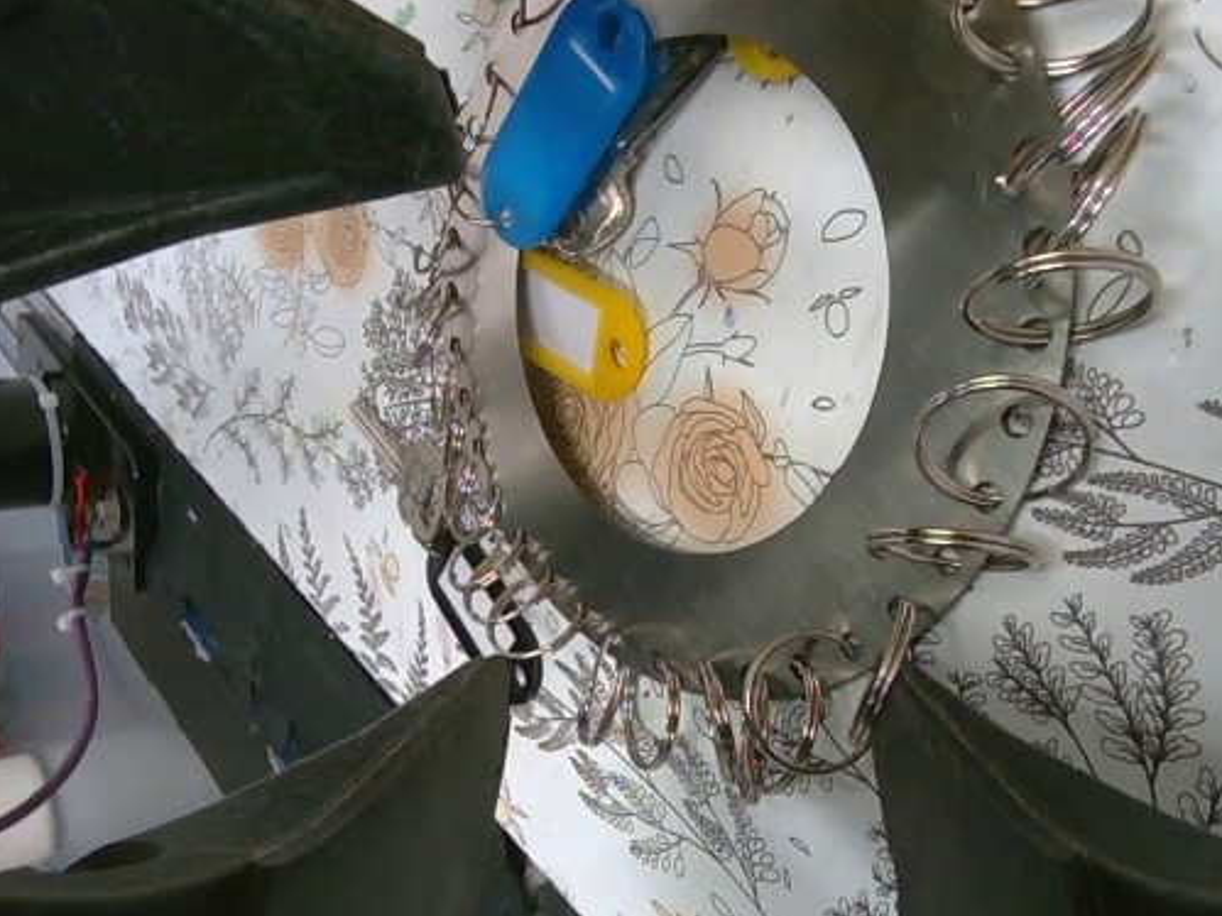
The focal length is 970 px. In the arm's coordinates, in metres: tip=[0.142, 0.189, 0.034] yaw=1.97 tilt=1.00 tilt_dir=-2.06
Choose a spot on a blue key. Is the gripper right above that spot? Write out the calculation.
Blue key: pixel (601, 64)
Spot straight below the gripper: (783, 651)
Offset right in the picture ≈ -0.030 m
Offset up in the picture ≈ 0.098 m
Picture right, in the arm's axes = (cos(yaw), sin(yaw)) = (cos(1.97), sin(1.97)) = (-0.389, 0.921)
Picture up, in the arm's axes = (-sin(yaw), cos(yaw)) = (-0.921, -0.389)
Move = offset right × picture right + offset up × picture up = -0.030 × (-0.389, 0.921) + 0.098 × (-0.921, -0.389) = (-0.079, -0.066) m
New position = tip + move = (0.142, 0.189) + (-0.079, -0.066) = (0.063, 0.123) m
Distance to move = √((-0.079)² + (-0.066)²) = 0.103 m
Lined up (within 0.02 m)? 0.103 ≥ 0.02, so no
